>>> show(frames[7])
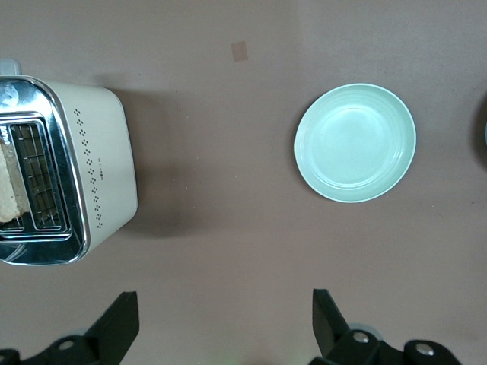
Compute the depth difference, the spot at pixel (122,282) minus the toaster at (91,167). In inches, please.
8.2 inches
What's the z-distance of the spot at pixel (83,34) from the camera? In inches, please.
19.6 inches
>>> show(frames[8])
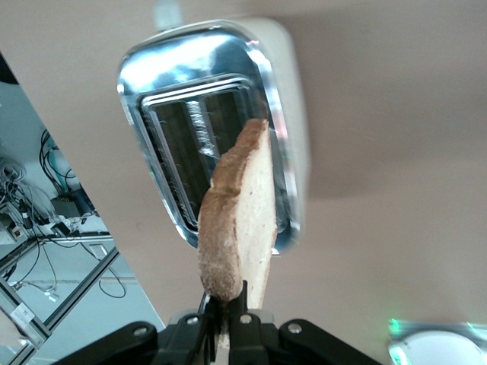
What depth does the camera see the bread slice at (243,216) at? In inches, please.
5.6 inches
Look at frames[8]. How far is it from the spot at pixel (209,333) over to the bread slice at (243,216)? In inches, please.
2.1 inches
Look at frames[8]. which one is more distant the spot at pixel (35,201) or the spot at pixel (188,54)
The spot at pixel (35,201)
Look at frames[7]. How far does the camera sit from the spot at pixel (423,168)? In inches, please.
20.3 inches
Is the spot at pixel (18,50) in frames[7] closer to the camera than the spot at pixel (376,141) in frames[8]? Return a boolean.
False
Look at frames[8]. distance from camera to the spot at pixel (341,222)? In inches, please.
20.0 inches
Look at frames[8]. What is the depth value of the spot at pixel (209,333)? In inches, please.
4.8 inches
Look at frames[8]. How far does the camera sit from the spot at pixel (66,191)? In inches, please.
62.6 inches
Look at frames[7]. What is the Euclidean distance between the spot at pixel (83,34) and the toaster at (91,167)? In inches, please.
10.2 inches
